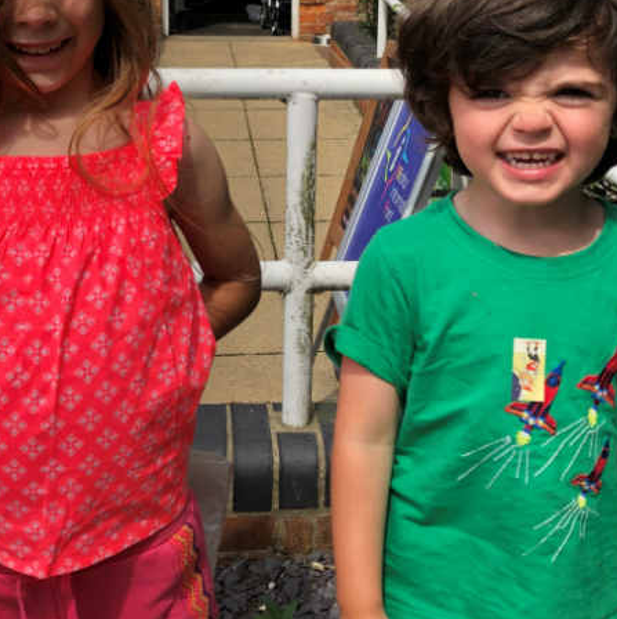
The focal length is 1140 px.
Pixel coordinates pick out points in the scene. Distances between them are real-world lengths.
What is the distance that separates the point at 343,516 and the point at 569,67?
601 millimetres

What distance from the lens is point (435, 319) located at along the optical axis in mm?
1366

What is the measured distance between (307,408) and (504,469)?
1254 millimetres

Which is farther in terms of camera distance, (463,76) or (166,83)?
(166,83)

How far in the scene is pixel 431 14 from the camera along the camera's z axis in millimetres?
1363

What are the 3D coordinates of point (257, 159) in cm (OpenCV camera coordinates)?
(-28, -82, 626)

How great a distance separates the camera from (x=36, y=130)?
4.92 ft

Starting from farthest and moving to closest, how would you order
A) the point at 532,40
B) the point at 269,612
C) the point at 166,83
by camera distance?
the point at 269,612, the point at 166,83, the point at 532,40

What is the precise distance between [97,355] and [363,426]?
0.35m

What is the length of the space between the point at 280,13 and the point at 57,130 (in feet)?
33.3

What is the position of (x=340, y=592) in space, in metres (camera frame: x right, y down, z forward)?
(0.04, 0.35, 1.43)

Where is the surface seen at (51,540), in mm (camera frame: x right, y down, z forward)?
(-330, 297, 1457)

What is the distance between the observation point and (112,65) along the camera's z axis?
1543mm

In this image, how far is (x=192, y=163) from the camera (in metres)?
1.57

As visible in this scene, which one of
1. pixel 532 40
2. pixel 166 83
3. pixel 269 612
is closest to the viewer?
pixel 532 40

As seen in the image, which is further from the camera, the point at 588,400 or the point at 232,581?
the point at 232,581

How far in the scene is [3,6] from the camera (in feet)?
4.58

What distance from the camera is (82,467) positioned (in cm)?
146

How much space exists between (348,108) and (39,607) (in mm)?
6491

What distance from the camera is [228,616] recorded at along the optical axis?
2437 millimetres

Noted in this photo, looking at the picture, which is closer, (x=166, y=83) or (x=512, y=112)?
(x=512, y=112)

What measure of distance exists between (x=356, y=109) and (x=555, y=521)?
6.50 meters

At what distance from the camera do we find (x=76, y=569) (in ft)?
4.87
